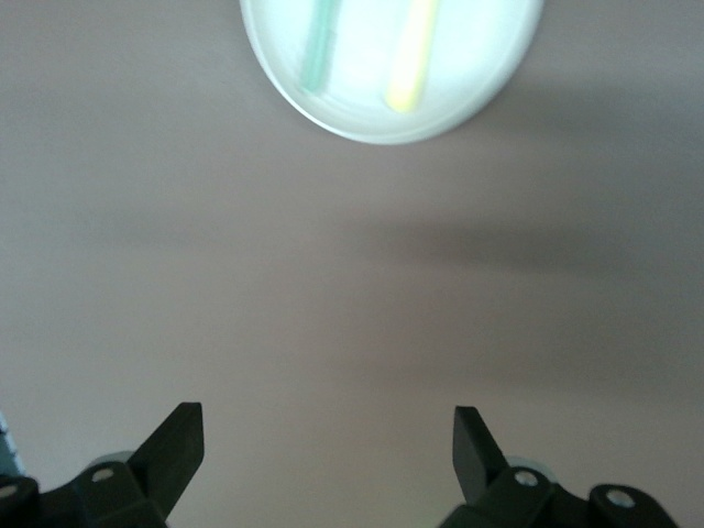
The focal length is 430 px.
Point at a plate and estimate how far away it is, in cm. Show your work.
Position in the image: (385, 72)
Edge pixels: (265, 72), (513, 72)
Span in the image = 513 - 265 = 248 px
Real span ≈ 18.4 cm
Depth = focal length × real span / span in the image = 430 × 18.4 / 248 = 31.9 cm
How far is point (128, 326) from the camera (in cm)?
45.5
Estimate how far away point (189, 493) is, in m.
0.54
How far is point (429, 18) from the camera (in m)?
0.30
